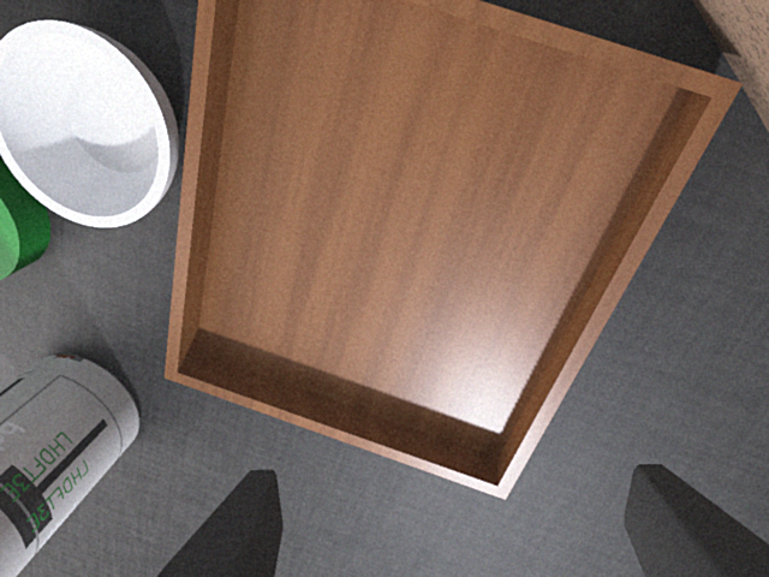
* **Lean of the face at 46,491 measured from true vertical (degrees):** 0
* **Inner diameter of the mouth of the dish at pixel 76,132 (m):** 0.066
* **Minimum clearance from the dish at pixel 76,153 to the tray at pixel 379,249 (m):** 0.005
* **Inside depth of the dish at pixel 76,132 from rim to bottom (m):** 0.023
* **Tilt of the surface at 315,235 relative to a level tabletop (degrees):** 0
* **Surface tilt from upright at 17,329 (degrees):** 90
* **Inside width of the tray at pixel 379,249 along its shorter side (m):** 0.154
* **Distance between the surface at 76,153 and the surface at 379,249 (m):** 0.135
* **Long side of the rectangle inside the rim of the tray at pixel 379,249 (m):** 0.173
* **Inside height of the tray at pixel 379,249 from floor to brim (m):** 0.018
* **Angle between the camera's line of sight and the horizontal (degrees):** 61
